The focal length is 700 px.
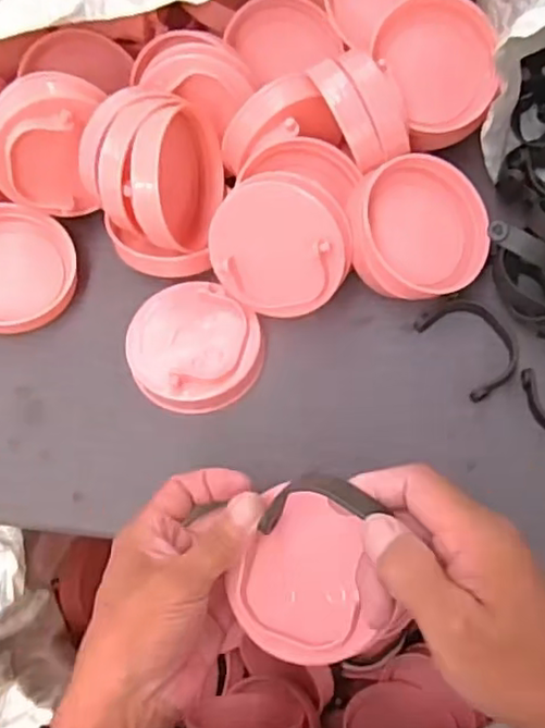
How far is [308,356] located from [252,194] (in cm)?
12.4

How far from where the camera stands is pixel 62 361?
0.53 m

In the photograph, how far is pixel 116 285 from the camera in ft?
1.81

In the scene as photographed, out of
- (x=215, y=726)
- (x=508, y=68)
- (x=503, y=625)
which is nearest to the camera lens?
(x=503, y=625)

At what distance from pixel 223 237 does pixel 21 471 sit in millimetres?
214

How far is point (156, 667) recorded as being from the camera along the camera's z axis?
0.32 m

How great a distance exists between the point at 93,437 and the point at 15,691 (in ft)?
0.58

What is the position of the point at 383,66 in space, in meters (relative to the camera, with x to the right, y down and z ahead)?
(0.080, -0.210, 0.506)

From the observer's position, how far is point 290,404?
0.52m

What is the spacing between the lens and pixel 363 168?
505mm

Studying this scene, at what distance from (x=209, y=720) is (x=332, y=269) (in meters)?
0.39

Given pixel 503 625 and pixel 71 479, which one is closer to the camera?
pixel 503 625

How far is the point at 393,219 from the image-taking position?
1.672ft

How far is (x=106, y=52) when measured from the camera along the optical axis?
1.918ft

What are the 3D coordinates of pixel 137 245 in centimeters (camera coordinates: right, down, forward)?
(-9.9, -8.7, 53.3)

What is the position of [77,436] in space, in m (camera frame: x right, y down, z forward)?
(-0.137, 0.052, 0.503)

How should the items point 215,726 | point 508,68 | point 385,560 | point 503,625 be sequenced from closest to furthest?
1. point 503,625
2. point 385,560
3. point 508,68
4. point 215,726

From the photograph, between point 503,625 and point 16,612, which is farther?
point 16,612

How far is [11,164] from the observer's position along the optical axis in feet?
1.65

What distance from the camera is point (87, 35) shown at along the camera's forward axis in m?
0.58

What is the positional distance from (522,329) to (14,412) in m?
0.37

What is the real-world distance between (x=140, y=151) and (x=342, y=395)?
8.52 inches

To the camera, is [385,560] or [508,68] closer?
[385,560]
